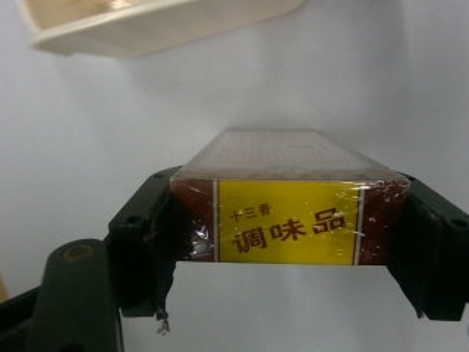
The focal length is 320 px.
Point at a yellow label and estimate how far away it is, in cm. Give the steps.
Location: (287, 220)
Edge pixels: (219, 220), (355, 223)
Apparent size = sqrt((355 - 219)^2 + (223 - 220)^2) = 136 px
Physical size: about 3.0 cm
Depth = focal length * physical size / apparent size = 320 * 3.0 / 136 = 7.1 cm
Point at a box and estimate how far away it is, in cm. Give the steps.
Location: (283, 200)
Edge pixels: (171, 194), (403, 199)
Apparent size = sqrt((403 - 171)^2 + (199 - 194)^2) = 232 px
Physical size: about 5.2 cm
Depth = focal length * physical size / apparent size = 320 * 5.2 / 232 = 7.2 cm
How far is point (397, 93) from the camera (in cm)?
18.9
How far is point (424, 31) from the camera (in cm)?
18.0
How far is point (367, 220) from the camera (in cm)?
7.1
